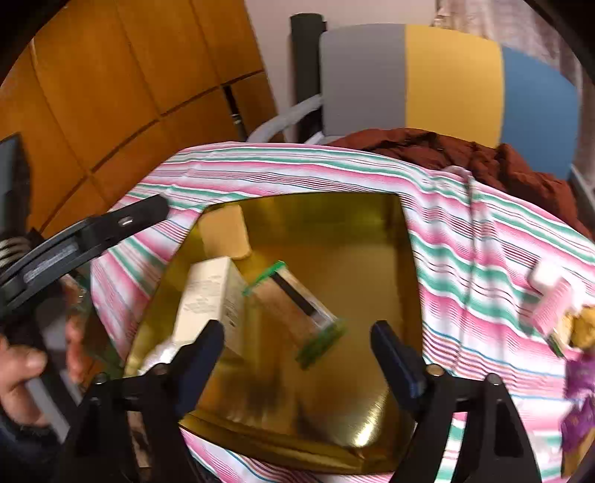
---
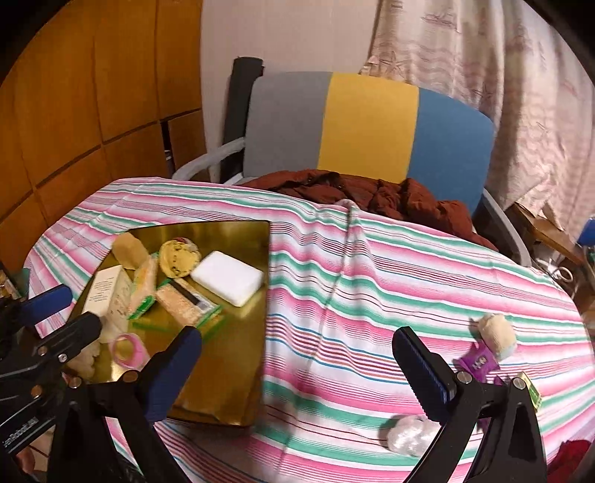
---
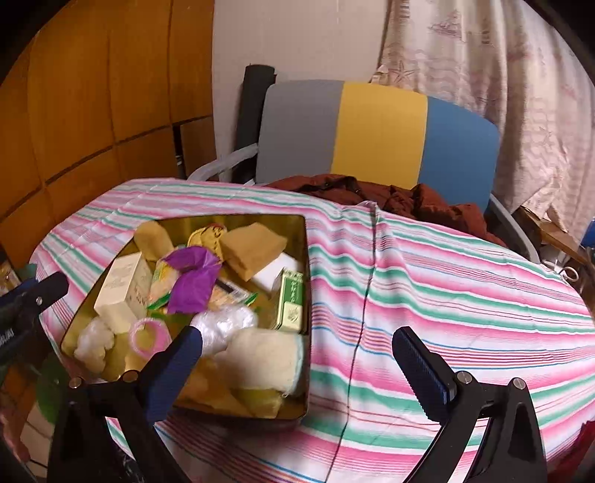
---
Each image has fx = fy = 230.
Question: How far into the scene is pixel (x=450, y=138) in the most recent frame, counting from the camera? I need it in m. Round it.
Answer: I'd say 0.69 m.

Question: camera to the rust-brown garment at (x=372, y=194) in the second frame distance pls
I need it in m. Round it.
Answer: That's 0.80 m.

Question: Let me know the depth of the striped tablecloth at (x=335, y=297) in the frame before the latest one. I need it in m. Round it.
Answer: The striped tablecloth at (x=335, y=297) in the frame before the latest one sits about 0.29 m away.

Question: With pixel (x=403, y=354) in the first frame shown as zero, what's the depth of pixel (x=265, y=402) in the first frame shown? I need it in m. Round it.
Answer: That's about 0.11 m.

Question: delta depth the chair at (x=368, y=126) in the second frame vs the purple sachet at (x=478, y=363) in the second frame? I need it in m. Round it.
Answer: Around 0.57 m, I think.

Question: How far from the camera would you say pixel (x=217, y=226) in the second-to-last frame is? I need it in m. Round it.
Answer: Maybe 0.34 m.

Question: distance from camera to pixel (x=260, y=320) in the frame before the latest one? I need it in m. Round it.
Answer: That's 0.27 m.

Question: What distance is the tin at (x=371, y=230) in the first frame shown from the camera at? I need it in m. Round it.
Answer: Roughly 0.28 m.

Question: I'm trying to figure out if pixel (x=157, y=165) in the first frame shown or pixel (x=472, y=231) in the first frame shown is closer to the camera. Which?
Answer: Pixel (x=472, y=231) in the first frame shown.

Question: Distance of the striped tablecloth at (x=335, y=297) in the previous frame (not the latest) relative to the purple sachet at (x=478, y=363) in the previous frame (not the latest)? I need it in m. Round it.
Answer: Estimated: 0.22 m.

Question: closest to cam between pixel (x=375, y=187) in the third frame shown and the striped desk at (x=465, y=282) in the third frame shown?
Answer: The striped desk at (x=465, y=282) in the third frame shown sits closer.

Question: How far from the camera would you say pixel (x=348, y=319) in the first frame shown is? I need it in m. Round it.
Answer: The camera is 0.22 m from pixel (x=348, y=319) in the first frame shown.

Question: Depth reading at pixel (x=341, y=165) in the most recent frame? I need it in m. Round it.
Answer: 0.91 m.

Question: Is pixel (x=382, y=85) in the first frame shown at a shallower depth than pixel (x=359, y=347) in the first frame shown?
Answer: no

